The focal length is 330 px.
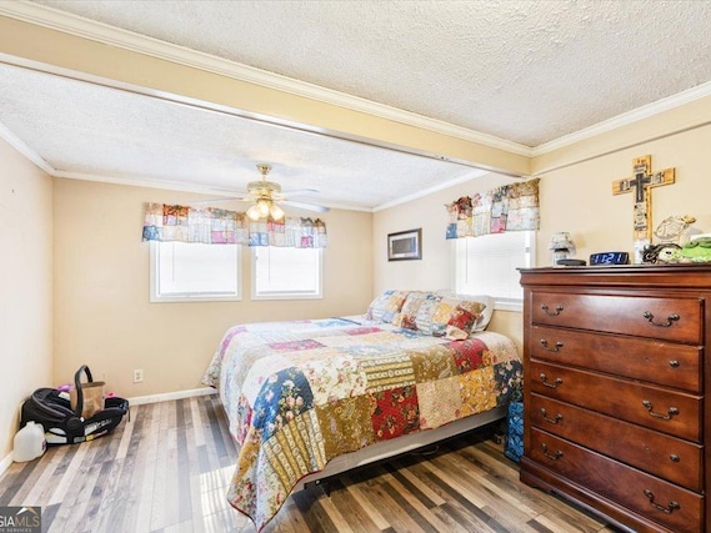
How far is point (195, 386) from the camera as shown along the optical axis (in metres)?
3.80

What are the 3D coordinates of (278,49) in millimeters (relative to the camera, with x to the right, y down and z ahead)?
(-358, -1008, 1541)

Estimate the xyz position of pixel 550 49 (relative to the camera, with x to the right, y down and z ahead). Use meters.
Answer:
(0.90, -1.00, 1.51)

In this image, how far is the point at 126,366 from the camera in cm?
350

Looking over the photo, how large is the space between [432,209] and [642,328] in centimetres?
250

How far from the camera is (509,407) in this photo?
2.57 meters

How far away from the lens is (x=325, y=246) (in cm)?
452

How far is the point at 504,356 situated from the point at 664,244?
1337mm

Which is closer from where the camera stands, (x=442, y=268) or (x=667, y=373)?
(x=667, y=373)

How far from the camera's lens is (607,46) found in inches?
59.0

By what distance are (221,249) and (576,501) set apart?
389 centimetres

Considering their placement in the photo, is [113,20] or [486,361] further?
[486,361]

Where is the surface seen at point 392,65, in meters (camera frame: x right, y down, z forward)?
(0.19, -1.01, 1.65)

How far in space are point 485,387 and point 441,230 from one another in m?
1.80

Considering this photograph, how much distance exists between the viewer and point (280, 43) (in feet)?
4.92

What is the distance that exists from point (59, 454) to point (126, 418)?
615 millimetres

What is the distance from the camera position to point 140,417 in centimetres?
322

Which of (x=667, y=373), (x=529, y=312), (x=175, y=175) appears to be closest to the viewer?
(x=667, y=373)

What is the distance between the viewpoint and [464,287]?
11.4 feet

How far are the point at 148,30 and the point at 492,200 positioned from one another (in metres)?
2.71

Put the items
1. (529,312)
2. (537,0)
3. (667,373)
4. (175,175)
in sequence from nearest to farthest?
(537,0) < (667,373) < (529,312) < (175,175)

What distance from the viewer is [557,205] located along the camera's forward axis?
261 centimetres

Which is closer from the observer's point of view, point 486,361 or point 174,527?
point 174,527
